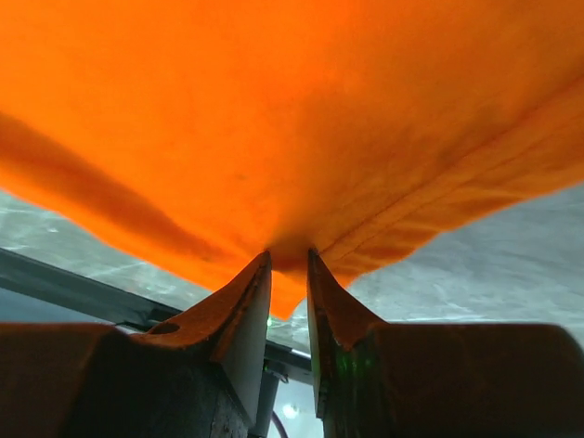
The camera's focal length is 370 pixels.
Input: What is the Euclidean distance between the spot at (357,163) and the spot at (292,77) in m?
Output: 0.030 m.
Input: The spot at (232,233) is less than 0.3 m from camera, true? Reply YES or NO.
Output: YES.
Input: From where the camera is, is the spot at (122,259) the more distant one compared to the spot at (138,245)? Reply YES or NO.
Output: YES.
